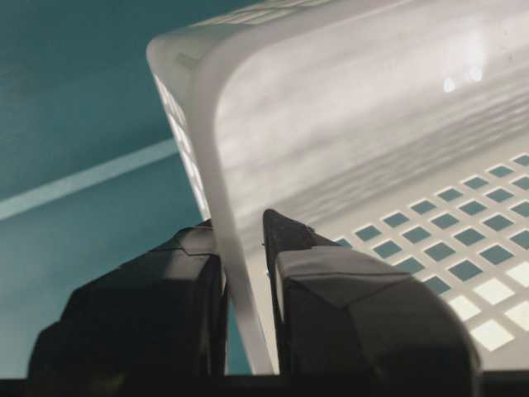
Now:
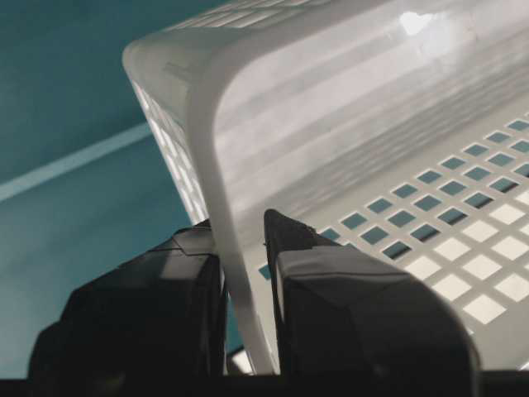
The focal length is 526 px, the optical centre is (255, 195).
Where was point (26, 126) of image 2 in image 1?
[30, 136]
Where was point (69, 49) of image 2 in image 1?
[89, 47]
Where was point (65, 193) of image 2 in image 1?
[71, 217]
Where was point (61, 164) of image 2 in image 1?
[68, 182]
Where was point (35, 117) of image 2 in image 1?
[42, 126]
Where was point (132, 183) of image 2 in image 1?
[150, 208]
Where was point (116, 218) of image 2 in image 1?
[127, 247]
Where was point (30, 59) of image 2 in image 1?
[41, 56]
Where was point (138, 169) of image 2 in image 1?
[158, 192]
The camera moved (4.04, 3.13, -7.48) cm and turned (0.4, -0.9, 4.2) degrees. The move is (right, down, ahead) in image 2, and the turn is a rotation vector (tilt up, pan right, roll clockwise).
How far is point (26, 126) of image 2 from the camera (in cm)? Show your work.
Same point in image 1: (30, 136)
Lens distortion: small
Corrected for the turn = (30, 136) rotated by (-0.4, 0.9, -4.2) degrees = (36, 156)
Disparity in y = 156 - 126 = 30 px
Pixels from centre = 156 - 195 = -39 px
Depth = (focal length × move down - pixels from centre × move ahead) / disparity = (526 × 3.13 - (-39) × (-7.48)) / 30 = (1646.38 - 291.72) / 30 = 1354.66 / 30 = 45.2 cm
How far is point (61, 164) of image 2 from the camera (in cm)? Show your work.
Same point in image 1: (68, 182)
Lens distortion: small
Corrected for the turn = (68, 182) rotated by (-0.4, 0.9, -4.2) degrees = (77, 199)
Disparity in y = 199 - 164 = 35 px
Pixels from centre = 199 - 195 = 4 px
Depth = (focal length × move down - pixels from centre × move ahead) / disparity = (526 × 3.13 - 4 × (-7.48)) / 35 = (1646.38 - (-29.92)) / 35 = 1676.3 / 35 = 47.9 cm
